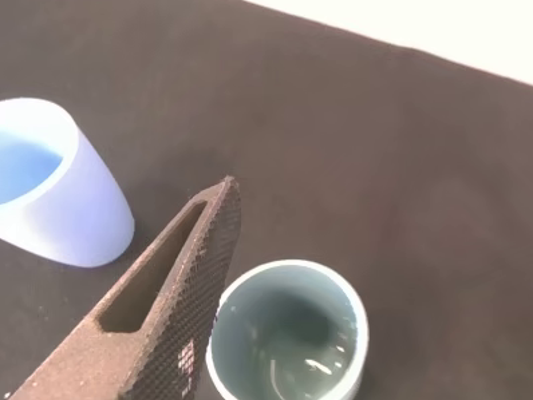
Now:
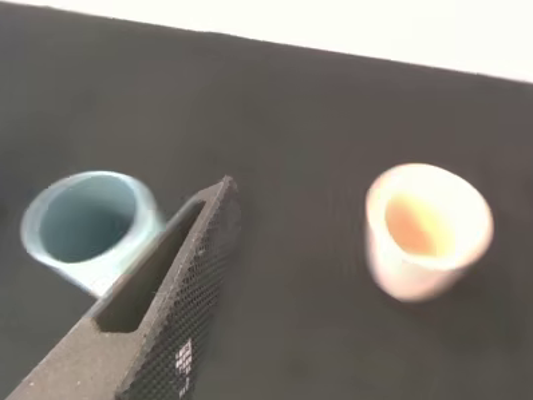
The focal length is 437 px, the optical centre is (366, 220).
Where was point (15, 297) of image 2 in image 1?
hidden
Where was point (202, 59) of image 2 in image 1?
[402, 83]
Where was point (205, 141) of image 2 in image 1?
[398, 193]
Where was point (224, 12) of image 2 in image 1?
[437, 27]
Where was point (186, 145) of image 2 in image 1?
[375, 194]
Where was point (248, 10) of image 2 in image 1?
[468, 28]
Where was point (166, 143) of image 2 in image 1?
[351, 188]
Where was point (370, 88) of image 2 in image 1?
out of view
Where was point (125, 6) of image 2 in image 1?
[321, 4]
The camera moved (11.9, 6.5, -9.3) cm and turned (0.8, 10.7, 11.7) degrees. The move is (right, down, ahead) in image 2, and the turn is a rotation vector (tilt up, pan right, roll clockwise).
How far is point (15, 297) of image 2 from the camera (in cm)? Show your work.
Same point in image 1: hidden, so can't triangulate
Depth by eye ≈ 34.5 cm
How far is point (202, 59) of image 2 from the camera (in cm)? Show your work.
Same point in image 1: (402, 83)
Lens distortion: small
Without the rotation = (402, 83) rotated by (-0.8, -10.7, -11.7) degrees = (293, 92)
Shift in x = 293 - 202 = 91 px
Pixels from centre = 293 - 366 = -73 px
Depth = (focal length · move right - pixels from centre · move ahead) / shift = (437 · 11.9 - (-73) · (-9.3)) / 91 = (5200.3 - 678.9) / 91 = 4521.4 / 91 = 49.7 cm
